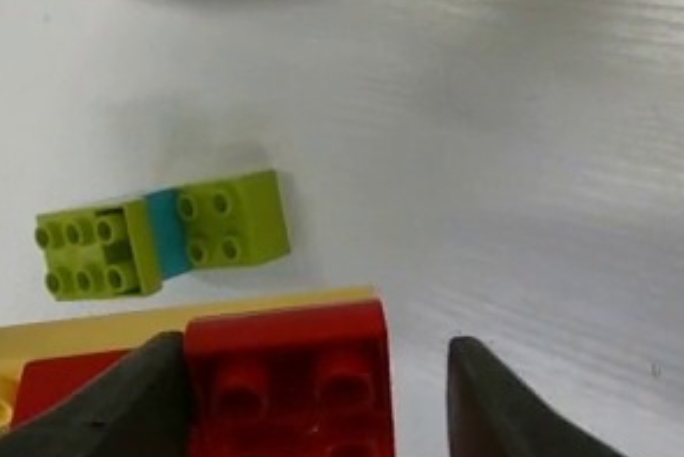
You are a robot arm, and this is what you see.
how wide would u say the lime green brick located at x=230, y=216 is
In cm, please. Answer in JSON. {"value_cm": 3.5}
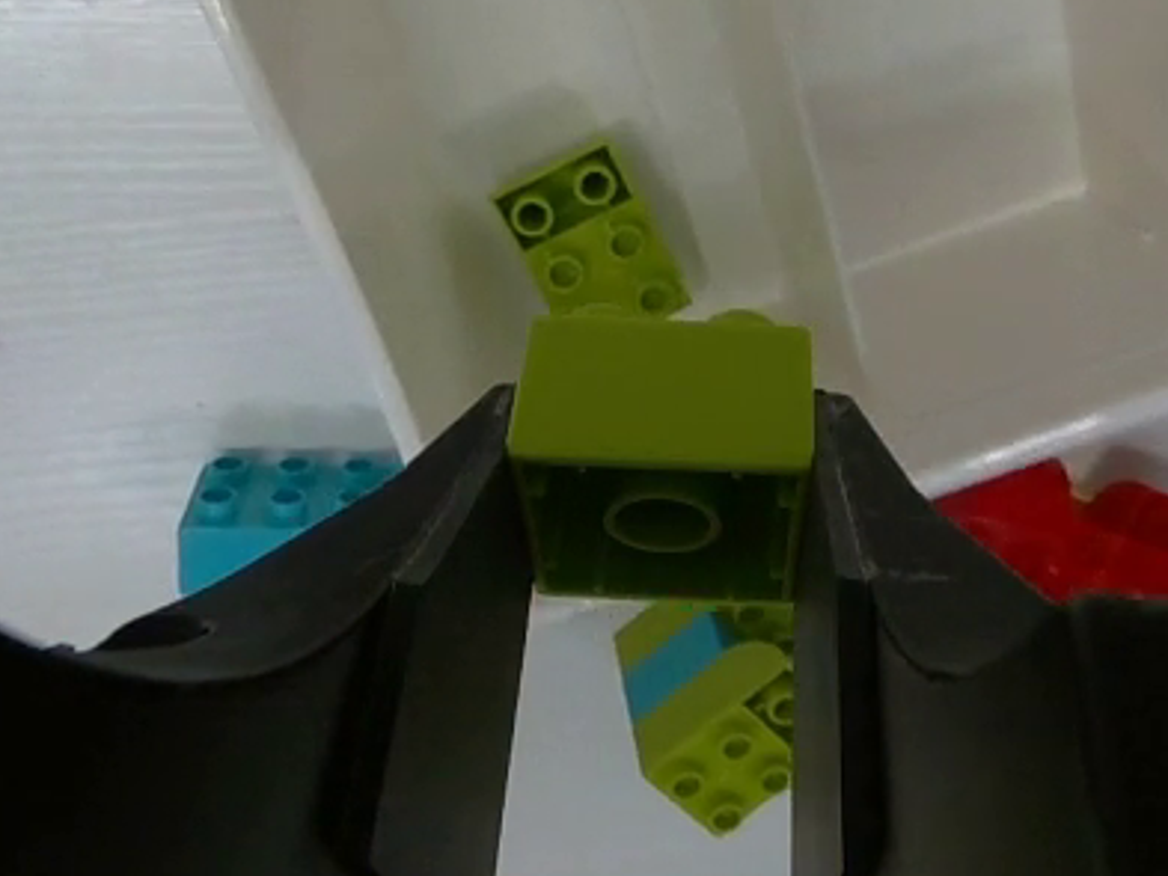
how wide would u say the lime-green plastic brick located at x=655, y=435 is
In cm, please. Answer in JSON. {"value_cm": 3.1}
